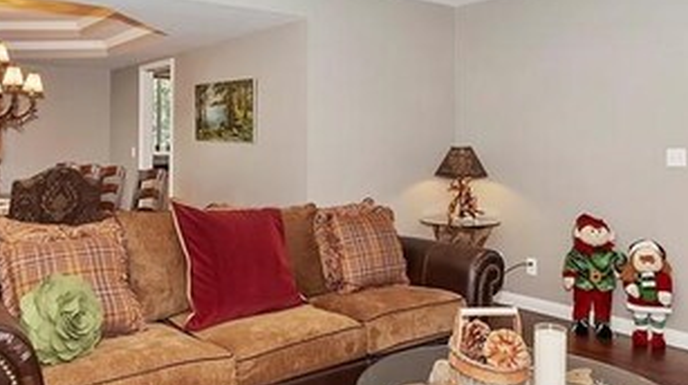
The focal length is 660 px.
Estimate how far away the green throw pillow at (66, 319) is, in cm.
236.1
